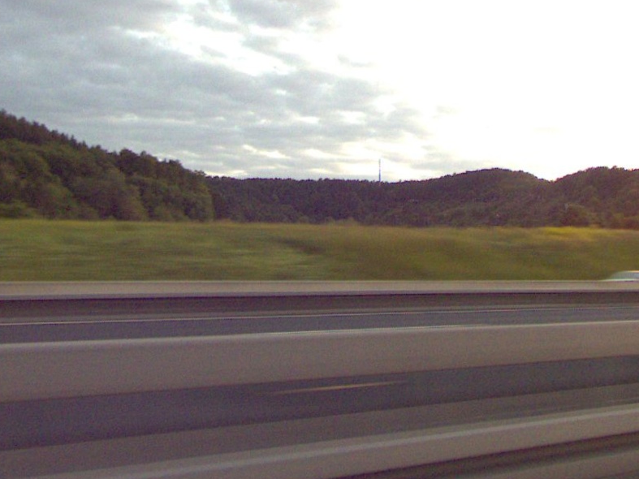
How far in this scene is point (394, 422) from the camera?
291 inches

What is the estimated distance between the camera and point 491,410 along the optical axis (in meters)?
7.70

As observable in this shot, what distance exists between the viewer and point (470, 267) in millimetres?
54978

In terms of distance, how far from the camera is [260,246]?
156 feet

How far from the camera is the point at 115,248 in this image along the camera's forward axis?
42161 mm

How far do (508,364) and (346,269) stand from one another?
43.5m

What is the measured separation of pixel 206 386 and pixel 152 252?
40.5 metres

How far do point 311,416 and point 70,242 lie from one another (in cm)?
3644

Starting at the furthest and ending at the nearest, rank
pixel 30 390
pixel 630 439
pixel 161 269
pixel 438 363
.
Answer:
pixel 161 269 > pixel 630 439 > pixel 438 363 > pixel 30 390

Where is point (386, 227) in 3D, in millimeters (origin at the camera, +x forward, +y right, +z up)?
(61911, 5042, 820)

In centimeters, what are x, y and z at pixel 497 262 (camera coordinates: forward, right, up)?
(5691, 1221, -158)

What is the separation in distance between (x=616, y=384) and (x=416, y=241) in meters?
45.8

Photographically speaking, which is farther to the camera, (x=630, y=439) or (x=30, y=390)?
(x=630, y=439)

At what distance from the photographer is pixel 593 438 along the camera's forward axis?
13.5ft

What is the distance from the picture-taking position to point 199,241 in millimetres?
46028

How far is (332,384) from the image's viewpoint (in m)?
3.63

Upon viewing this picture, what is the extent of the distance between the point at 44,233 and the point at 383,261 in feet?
67.8

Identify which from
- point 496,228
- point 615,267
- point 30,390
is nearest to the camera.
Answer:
point 30,390

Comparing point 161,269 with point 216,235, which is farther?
point 216,235

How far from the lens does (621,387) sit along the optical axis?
32.5 feet

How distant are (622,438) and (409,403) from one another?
13.7ft

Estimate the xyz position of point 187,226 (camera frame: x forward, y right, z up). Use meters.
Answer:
(51.01, -8.55, 0.81)

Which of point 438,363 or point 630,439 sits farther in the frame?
point 630,439
